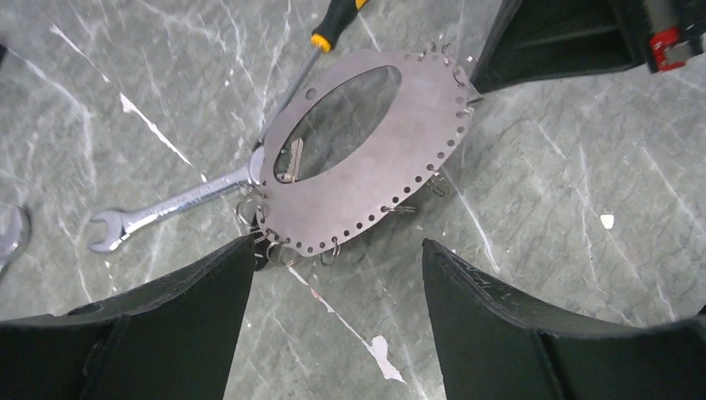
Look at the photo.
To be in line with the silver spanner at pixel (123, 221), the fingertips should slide 17.5 cm to the left.
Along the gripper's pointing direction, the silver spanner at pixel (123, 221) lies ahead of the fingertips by 8.4 cm.
